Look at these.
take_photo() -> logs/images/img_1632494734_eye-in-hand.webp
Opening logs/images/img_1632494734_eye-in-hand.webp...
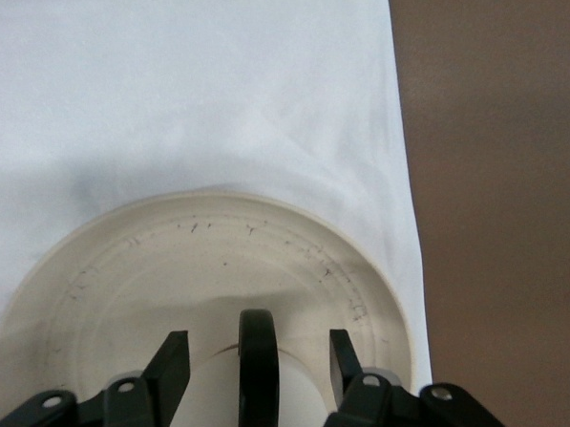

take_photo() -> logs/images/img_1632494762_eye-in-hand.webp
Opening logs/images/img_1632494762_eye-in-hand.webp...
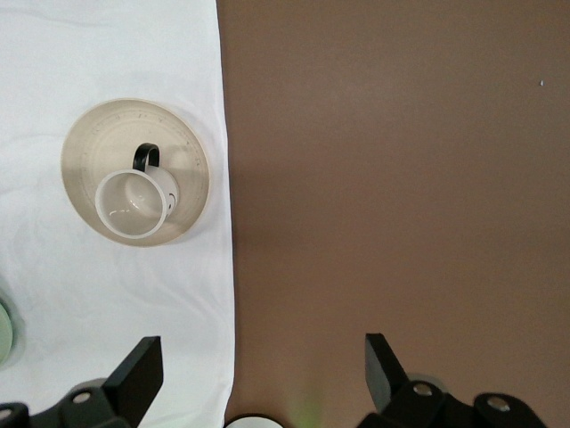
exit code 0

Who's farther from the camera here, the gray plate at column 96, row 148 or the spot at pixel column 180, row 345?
the spot at pixel column 180, row 345

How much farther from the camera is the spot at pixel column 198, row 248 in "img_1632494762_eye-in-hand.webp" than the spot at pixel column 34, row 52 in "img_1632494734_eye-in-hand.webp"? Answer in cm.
38.5 centimetres

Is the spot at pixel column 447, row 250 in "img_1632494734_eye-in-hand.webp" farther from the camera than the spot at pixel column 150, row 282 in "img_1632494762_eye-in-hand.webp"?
no

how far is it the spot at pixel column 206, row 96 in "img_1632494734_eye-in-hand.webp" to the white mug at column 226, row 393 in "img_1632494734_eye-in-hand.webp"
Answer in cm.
16.1 centimetres

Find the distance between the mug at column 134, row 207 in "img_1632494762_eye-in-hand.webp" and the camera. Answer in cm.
55.3 centimetres

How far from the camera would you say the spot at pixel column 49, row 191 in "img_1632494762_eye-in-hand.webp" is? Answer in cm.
55.1 centimetres

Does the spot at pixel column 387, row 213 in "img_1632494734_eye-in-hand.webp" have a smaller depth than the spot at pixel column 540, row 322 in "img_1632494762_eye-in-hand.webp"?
yes

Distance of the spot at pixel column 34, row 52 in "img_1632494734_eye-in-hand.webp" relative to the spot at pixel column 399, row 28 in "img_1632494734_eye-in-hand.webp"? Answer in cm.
19.4 centimetres

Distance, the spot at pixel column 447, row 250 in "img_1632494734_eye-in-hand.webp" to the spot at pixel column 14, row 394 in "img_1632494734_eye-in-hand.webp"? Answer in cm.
26.6 centimetres

